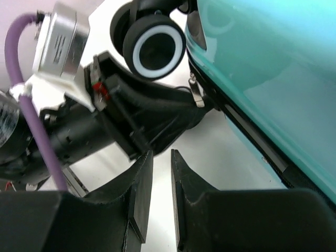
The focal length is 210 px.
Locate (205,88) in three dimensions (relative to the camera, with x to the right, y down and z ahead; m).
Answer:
(0.036, -0.039, 0.206)

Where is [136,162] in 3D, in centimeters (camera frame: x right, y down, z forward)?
(-1.8, 2.0, 11.8)

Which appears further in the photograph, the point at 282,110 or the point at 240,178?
the point at 240,178

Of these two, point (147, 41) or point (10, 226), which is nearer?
point (10, 226)

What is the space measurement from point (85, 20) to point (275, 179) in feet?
0.881

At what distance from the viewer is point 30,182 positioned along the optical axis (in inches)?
8.33

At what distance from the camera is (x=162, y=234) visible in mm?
281

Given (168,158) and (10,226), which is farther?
(168,158)

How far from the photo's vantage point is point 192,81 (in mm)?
227

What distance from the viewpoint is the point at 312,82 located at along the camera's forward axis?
0.296 ft

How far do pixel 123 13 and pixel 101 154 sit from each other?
26.9 cm

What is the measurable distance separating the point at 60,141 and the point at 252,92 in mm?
177

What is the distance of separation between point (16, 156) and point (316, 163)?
0.741ft

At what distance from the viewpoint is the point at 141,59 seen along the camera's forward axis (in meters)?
0.164

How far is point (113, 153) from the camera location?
37.0 centimetres

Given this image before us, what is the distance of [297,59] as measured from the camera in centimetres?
9.1

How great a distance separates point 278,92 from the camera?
115mm
